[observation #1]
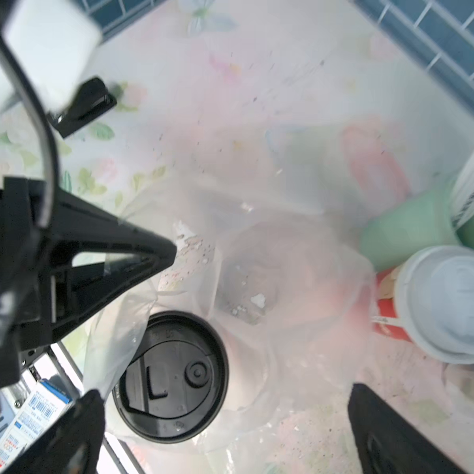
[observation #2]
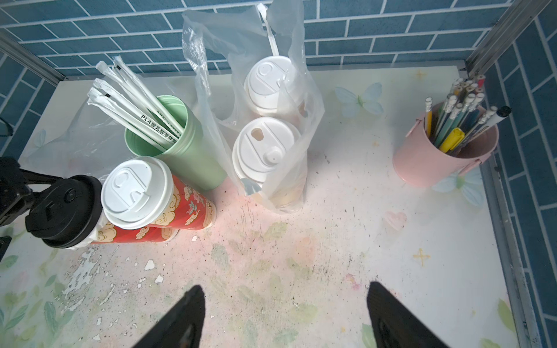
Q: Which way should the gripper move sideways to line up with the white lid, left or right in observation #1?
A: Right.
